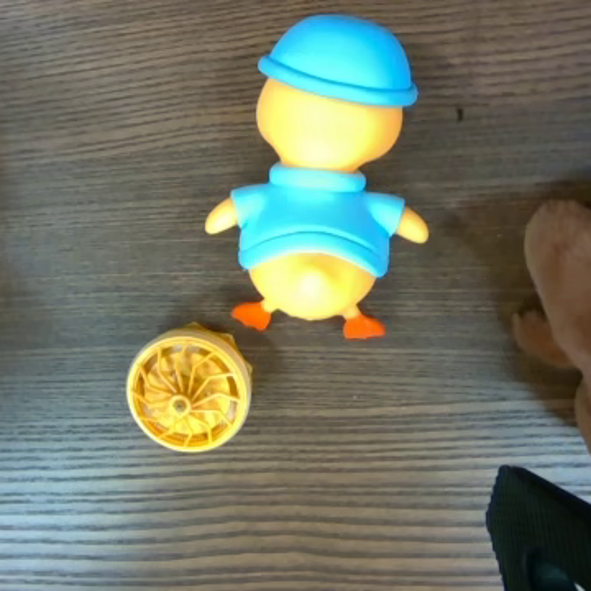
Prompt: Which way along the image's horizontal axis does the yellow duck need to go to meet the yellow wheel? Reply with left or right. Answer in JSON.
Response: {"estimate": "left"}

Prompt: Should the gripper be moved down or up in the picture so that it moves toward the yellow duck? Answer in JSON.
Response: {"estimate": "up"}

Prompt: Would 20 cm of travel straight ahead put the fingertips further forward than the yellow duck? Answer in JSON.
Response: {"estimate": true}

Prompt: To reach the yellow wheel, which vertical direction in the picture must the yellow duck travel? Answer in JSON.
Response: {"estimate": "down"}

